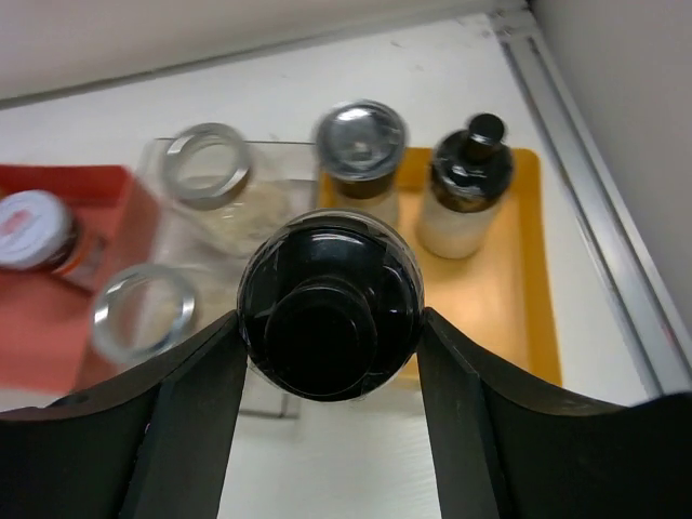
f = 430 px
If you stretched a string from the surface at (245, 347) straight to the surface at (506, 369), how long would it be? Report lengths in cm.

Around 8.1 cm.

Can you tell how far the surface at (468, 357) is from the camera? Report lengths in cm.

Around 9.7 cm.

Check: the surface at (245, 347) nearer than 10 cm to camera? Return a boolean.

False

By how much does the camera's distance to the surface at (455, 196) exceed its distance to the surface at (506, 369)? Report lengths in cm.

Around 19.8 cm.

